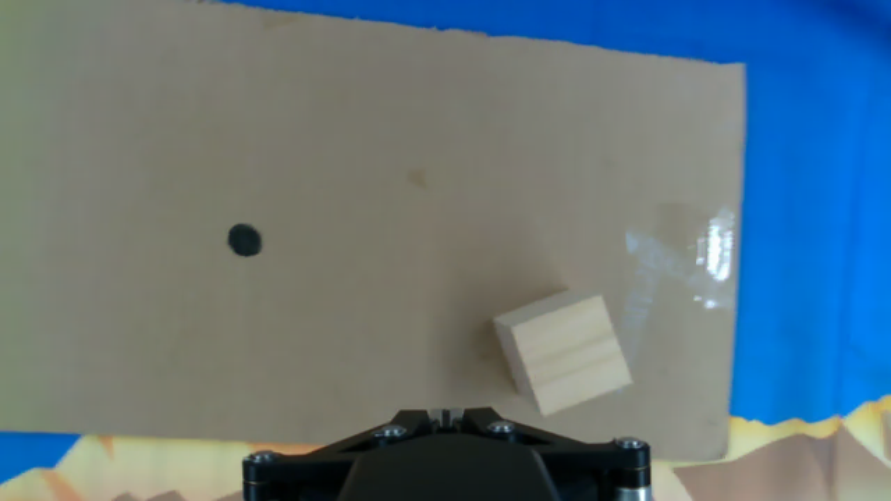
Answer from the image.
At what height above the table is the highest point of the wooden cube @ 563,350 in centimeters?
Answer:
6.5 cm
